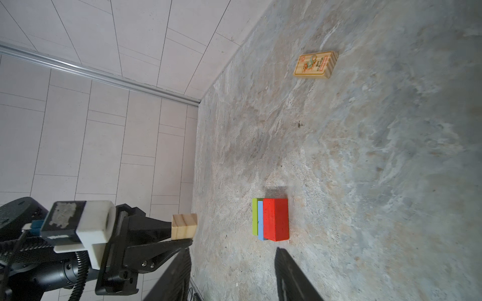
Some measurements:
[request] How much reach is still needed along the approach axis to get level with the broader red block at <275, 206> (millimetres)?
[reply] about 144 mm
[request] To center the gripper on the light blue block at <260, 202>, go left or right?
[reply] right
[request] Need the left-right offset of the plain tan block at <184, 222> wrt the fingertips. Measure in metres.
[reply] left by 0.054 m
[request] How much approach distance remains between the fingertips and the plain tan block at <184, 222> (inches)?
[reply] about 3.4 in
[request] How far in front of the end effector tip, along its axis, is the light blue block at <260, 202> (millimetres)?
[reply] about 173 mm
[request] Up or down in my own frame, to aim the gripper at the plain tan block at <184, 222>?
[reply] down
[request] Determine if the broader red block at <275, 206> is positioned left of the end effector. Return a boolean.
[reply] false
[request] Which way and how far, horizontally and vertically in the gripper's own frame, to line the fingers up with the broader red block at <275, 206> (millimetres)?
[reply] right by 69 mm, then down by 89 mm
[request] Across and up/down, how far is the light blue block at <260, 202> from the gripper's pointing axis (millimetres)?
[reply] right by 51 mm, then down by 105 mm
